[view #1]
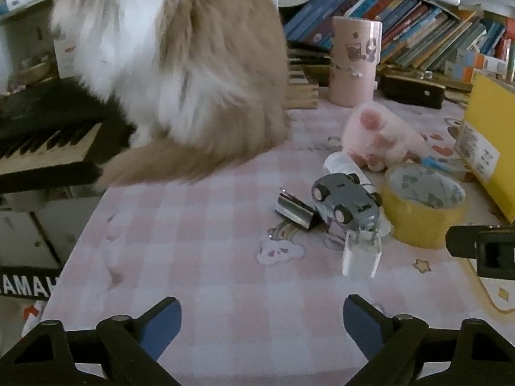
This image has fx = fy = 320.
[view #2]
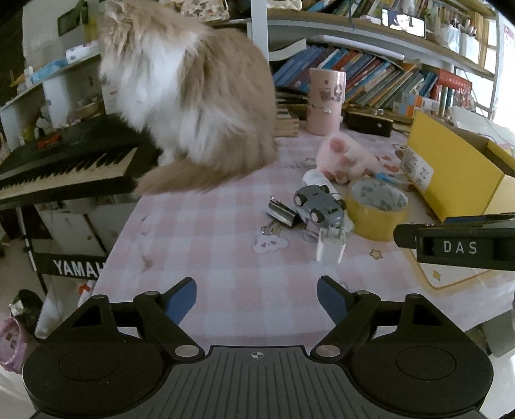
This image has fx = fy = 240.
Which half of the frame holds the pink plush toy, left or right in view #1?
right

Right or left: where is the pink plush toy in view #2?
right

